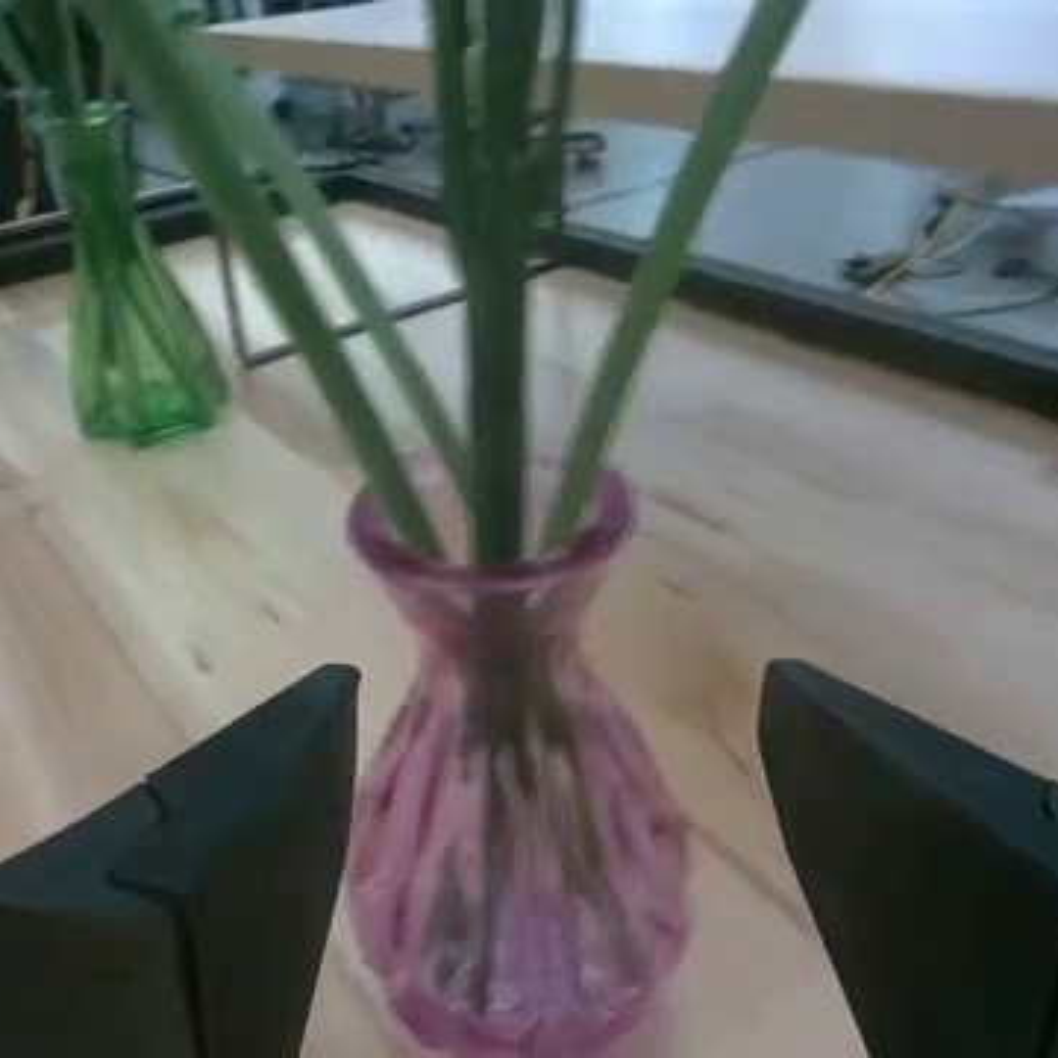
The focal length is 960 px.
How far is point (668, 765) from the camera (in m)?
0.23
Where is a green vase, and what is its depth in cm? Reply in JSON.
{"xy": [145, 365], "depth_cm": 39.8}
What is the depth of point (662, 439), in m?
0.37
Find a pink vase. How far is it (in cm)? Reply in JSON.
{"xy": [515, 833], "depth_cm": 13.7}
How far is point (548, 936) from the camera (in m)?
0.14
